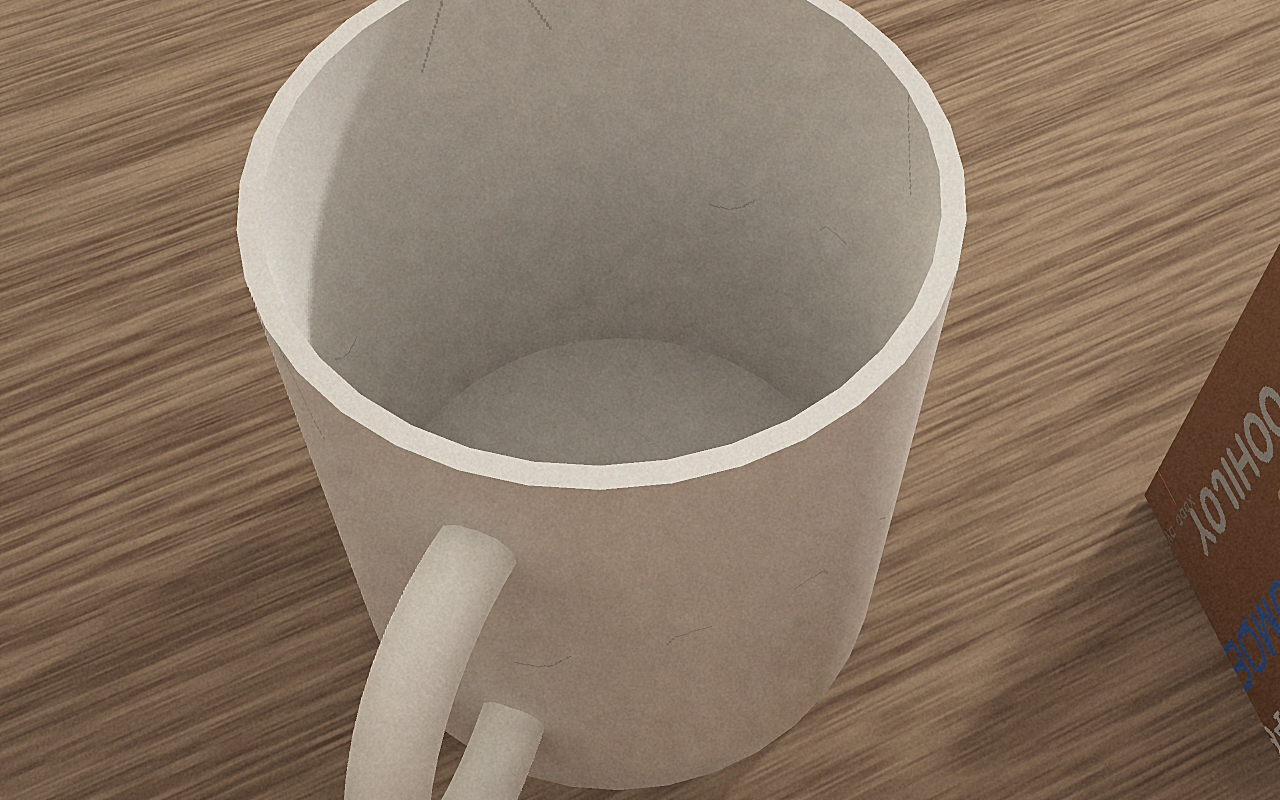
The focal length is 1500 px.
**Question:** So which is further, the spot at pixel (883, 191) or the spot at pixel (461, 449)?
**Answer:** That's the spot at pixel (883, 191).

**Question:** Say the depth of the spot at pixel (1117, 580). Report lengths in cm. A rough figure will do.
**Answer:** 26 centimeters or so.

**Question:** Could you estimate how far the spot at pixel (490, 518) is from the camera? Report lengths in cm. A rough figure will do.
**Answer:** 17 centimeters or so.

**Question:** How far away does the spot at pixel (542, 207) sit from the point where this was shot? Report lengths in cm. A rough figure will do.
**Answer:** 25 centimeters or so.

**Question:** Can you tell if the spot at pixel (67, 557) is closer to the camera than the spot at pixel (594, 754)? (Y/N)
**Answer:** N

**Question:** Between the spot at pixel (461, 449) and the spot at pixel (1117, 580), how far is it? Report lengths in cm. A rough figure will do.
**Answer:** Somewhere around 14 centimeters.

